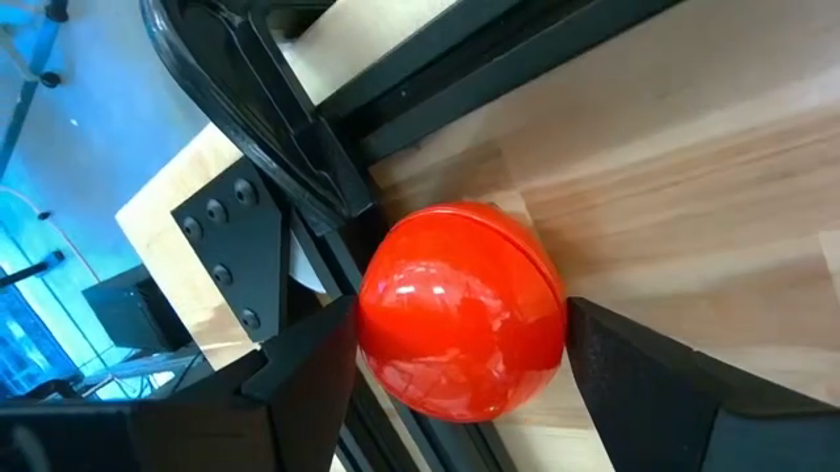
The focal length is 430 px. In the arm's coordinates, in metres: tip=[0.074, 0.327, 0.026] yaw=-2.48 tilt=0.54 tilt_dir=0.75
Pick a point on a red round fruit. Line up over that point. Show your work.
Red round fruit: at (458, 327)
Where the gripper would land: (462, 314)
Error right in the picture ≈ 0.006 m
Error up in the picture ≈ 0.006 m, ignoring height (the point only appears below the landing spot because of the viewpoint)
Picture right, in the arm's axes = (cos(yaw), sin(yaw)) = (cos(-2.48), sin(-2.48)) = (-0.789, -0.614)
Picture up, in the arm's axes = (-sin(yaw), cos(yaw)) = (0.614, -0.789)
Move = error right × picture right + error up × picture up = 0.006 × (-0.789, -0.614) + 0.006 × (0.614, -0.789) = (-0.001, -0.008) m
New position = tip + move = (0.074, 0.327) + (-0.001, -0.008) = (0.073, 0.319) m
Length of the move = √((-0.001)² + (-0.008)²) = 0.008 m
Lined up already (within 0.02 m)? 0.008 < 0.02, so yes
